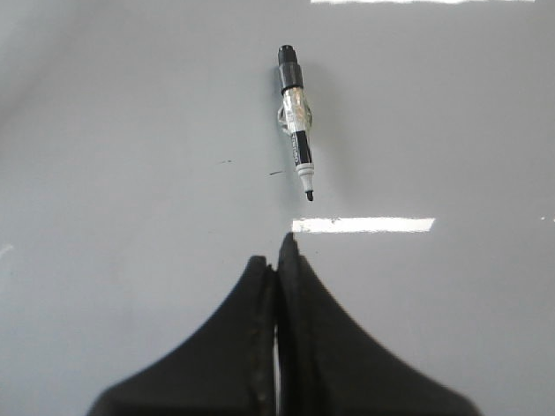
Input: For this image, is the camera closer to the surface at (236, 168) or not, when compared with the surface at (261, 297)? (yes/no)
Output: No
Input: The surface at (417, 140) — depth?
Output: It's about 15.0 inches away.
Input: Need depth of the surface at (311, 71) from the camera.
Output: Estimated at 15.2 inches.
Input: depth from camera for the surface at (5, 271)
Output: It's 14.1 inches away.
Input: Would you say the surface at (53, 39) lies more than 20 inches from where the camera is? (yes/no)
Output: No
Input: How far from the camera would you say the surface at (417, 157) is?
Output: It's 14.9 inches away.
